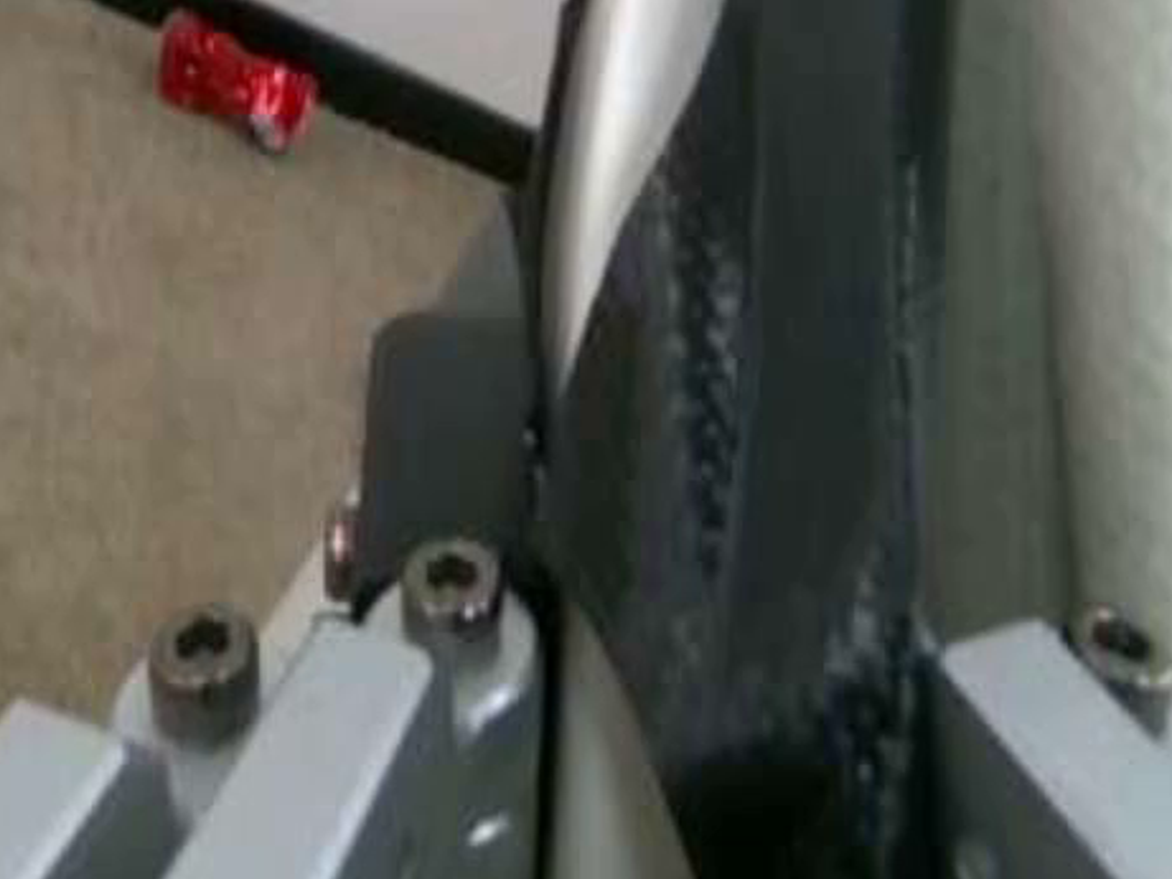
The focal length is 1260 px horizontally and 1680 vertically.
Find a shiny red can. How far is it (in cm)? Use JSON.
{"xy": [240, 80], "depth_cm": 106.4}
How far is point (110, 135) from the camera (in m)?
1.010
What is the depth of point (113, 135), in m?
1.010
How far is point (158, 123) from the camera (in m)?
1.041
